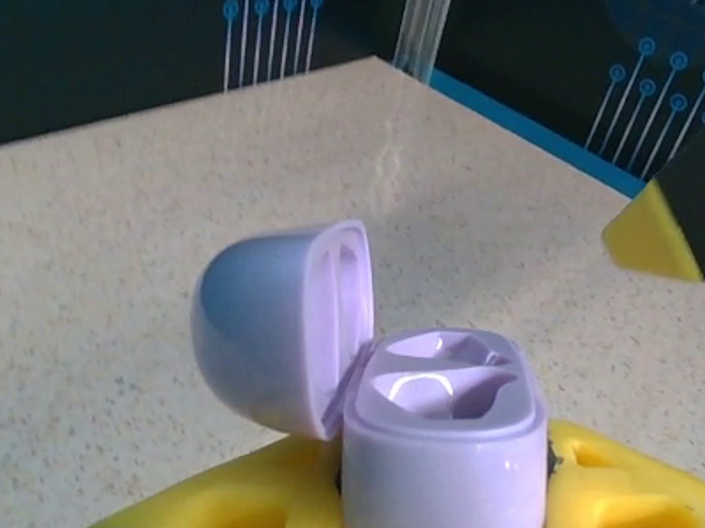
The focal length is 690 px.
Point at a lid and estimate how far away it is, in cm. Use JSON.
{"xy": [284, 301], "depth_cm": 6.3}
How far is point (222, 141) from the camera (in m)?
0.61
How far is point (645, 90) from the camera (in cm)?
73.0
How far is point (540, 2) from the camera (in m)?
0.77
